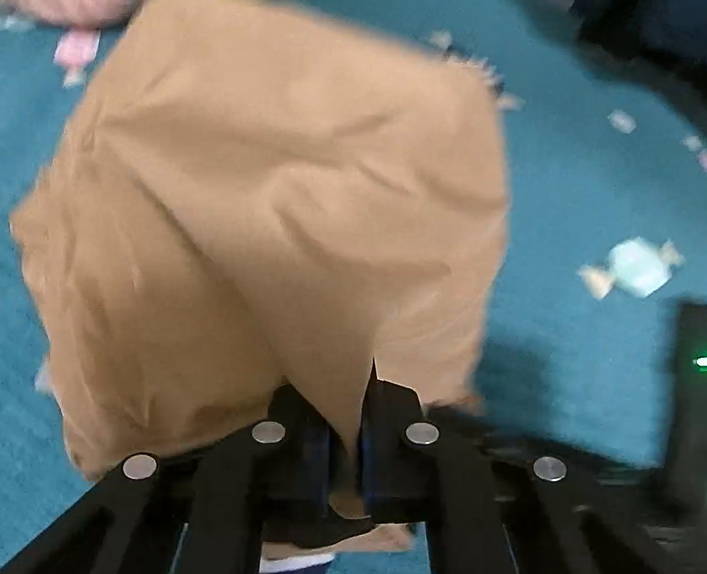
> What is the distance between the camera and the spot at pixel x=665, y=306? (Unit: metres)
0.336 metres
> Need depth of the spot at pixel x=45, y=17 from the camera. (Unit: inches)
14.0 inches
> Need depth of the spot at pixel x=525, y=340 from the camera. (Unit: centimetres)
29.2 centimetres
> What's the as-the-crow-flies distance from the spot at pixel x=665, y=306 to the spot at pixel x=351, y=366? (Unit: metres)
0.400 metres
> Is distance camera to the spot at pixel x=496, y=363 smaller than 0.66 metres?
Yep
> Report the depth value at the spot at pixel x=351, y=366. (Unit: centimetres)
9.4 centimetres
